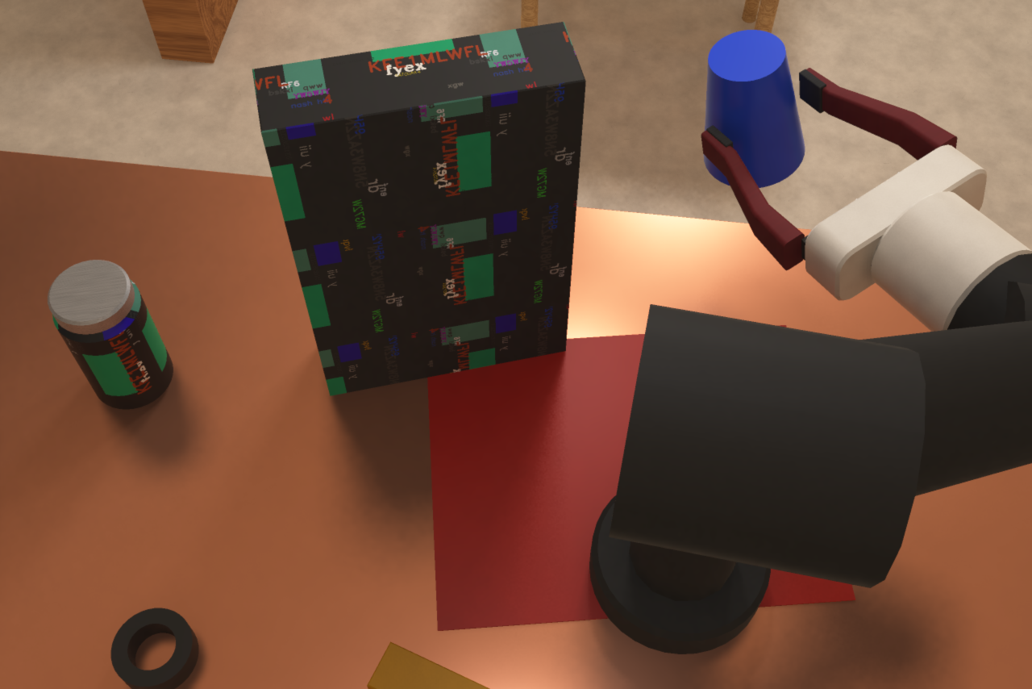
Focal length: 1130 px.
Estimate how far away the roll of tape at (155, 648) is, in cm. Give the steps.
Real size: about 5.8 cm
Edge pixels: (111, 648), (198, 648)
Size in the image = 198 - 111 = 87 px
Depth = focal length * real size / size in the image = 1130 * 5.8 / 87 = 75.3 cm
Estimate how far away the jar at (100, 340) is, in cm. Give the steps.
Real size: about 6.0 cm
Edge pixels: (74, 356), (148, 312)
Size in the image = sqrt((148 - 74)^2 + (356 - 312)^2) = 86 px
Depth = focal length * real size / size in the image = 1130 * 6.0 / 86 = 78.8 cm
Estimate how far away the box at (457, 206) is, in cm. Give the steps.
Real size: about 19.1 cm
Edge pixels: (287, 233), (578, 188)
Size in the image = sqrt((578 - 287)^2 + (233 - 188)^2) = 294 px
Depth = focal length * real size / size in the image = 1130 * 19.1 / 294 = 73.4 cm
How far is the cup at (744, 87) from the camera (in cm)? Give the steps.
Real size: about 11.2 cm
Edge pixels: (733, 33), (764, 186)
Size in the image = sqrt((764 - 733)^2 + (186 - 33)^2) = 156 px
Depth = focal length * real size / size in the image = 1130 * 11.2 / 156 = 81.1 cm
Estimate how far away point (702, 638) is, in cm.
74.7
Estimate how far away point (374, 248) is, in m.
0.748
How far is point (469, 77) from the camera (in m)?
0.665
